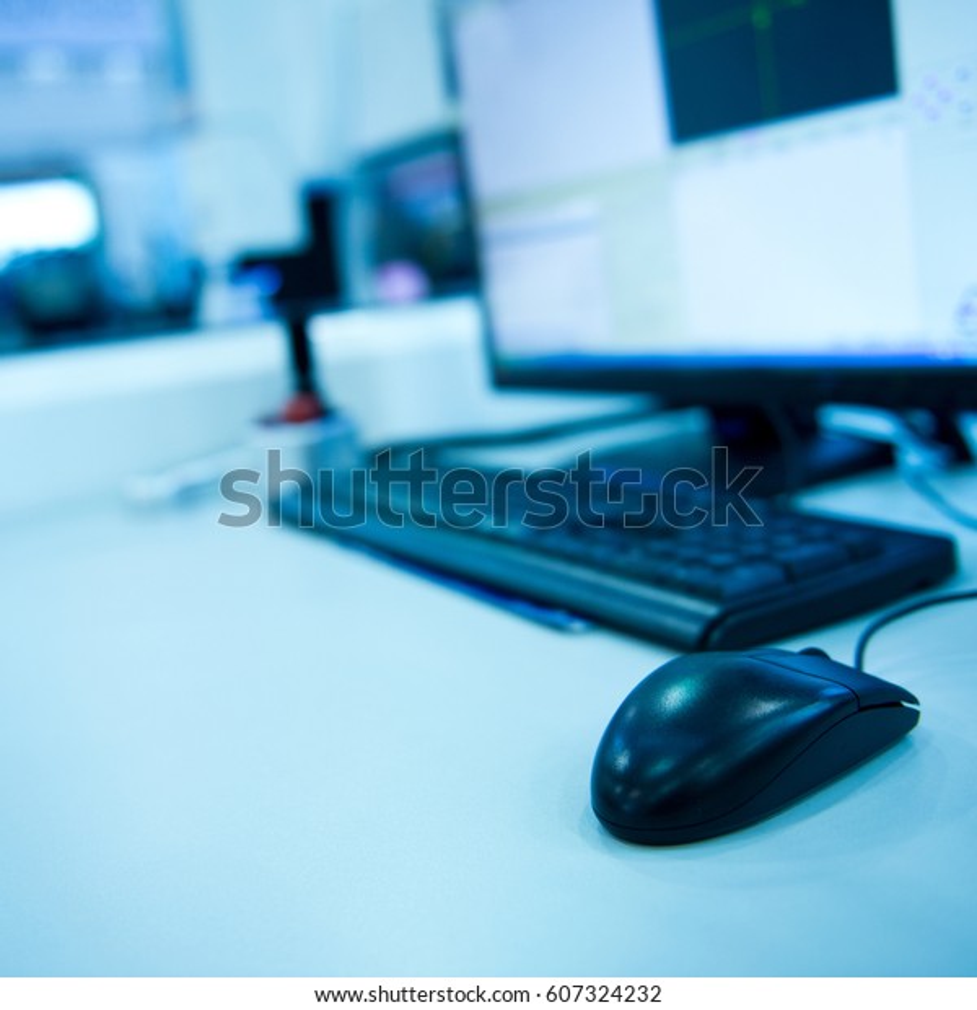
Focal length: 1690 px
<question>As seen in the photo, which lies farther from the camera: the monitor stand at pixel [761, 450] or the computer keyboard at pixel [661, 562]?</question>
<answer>monitor stand</answer>
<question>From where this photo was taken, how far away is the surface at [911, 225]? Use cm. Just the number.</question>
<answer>87.4</answer>
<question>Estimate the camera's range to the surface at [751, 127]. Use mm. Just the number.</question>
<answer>945</answer>
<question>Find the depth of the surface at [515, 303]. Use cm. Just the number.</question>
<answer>115.4</answer>
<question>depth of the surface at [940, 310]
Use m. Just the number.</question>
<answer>0.865</answer>
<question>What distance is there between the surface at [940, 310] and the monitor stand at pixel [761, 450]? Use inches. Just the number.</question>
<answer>8.7</answer>
